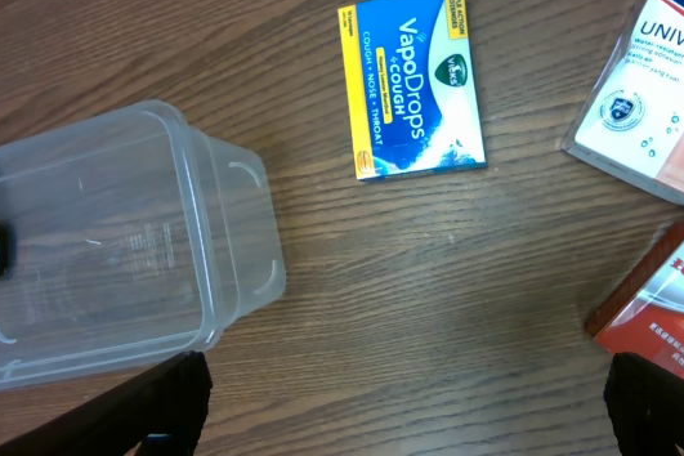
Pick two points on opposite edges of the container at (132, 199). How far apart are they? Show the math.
True span: about 13.2 cm
Edge pixels: (100, 116), (145, 362)
Span in the image = sqrt((145 - 100)^2 + (362 - 116)^2) = 250 px
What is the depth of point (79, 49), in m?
0.342
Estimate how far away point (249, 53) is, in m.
0.308
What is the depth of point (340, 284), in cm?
29.4
